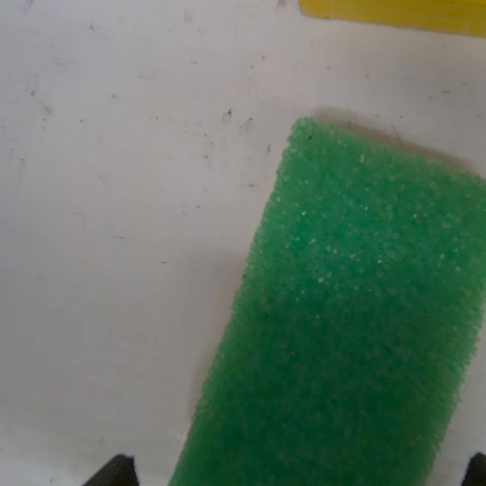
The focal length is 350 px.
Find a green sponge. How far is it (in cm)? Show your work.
Position in the image: (327, 402)
Opposite edges: (230, 321), (456, 400)
Apparent size = sqrt((456 - 230)**2 + (400 - 321)**2) = 239 px
True size ~ 6.6 cm
Distance = focal length * true size / apparent size = 350 * 6.6 / 239 = 9.7 cm
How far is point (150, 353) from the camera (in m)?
0.123
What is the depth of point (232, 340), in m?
0.100
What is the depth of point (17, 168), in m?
0.131
